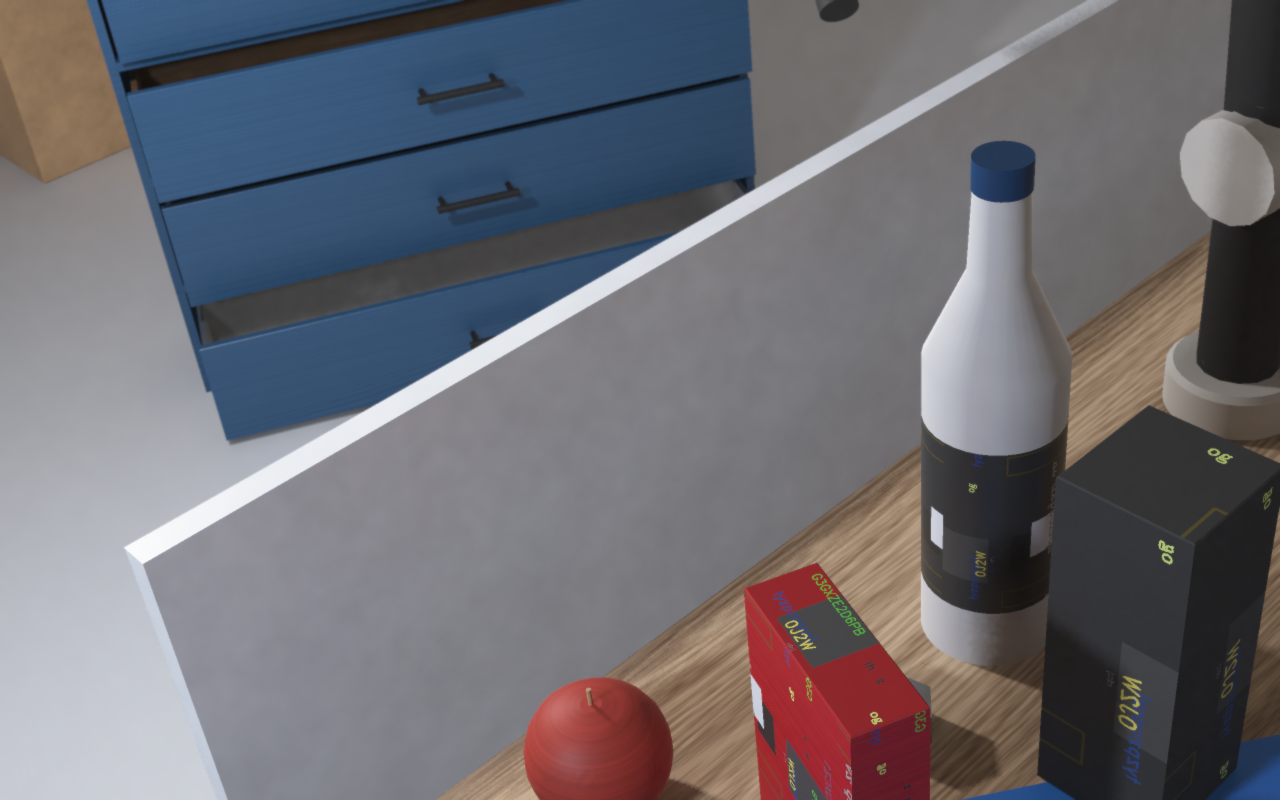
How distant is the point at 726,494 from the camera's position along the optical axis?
1253mm

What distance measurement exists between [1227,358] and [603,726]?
489 mm

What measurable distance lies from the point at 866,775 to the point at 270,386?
172.9cm

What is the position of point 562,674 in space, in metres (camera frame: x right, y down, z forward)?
(-0.055, 0.196, 1.199)

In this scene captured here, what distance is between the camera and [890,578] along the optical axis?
3.302 ft

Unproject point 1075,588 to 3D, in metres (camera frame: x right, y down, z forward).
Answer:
(0.203, 0.088, 0.782)

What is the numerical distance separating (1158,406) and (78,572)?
1.504 m

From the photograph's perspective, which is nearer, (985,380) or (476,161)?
(985,380)

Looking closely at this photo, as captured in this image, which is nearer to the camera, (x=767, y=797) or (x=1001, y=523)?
(x=767, y=797)

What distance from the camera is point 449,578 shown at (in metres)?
1.078

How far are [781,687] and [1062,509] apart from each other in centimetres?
15.2

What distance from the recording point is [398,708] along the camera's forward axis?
1.092 meters

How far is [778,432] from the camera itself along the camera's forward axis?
1269 mm

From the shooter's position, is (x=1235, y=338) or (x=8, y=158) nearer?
(x=1235, y=338)

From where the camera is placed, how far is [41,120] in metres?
3.007

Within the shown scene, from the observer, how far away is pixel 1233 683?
31.94 inches

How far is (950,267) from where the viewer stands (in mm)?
1347

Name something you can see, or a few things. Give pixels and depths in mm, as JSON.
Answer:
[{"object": "bottle", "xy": [992, 431], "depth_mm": 845}]
